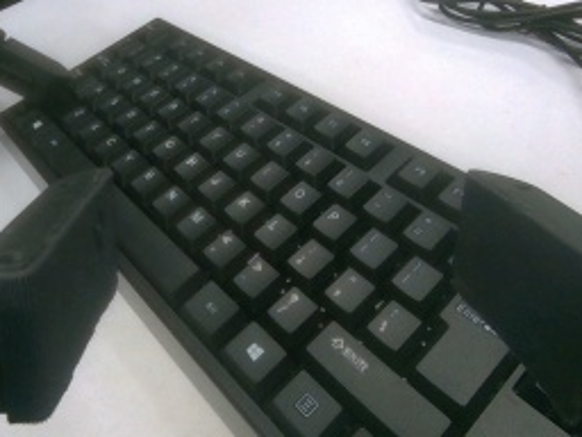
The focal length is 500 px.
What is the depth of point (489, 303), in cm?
9.0
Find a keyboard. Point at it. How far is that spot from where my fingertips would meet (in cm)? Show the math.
Where the fingertips would meet: at (279, 192), depth ≈ 11.2 cm
Keyboard: at (285, 217), depth ≈ 20.5 cm
Forward = object depth − fingertip depth = 20.5 − 11.2 = 9.3 cm
Right of the fingertips ≈ 1.0 cm
Down from the fingertips ≈ 1.6 cm
Distance = √(forward² + right² + down²) = √(9.3² + 1.0² + 1.6²) = 9.5 cm
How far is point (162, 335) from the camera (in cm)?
19.7
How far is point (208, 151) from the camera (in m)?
0.238
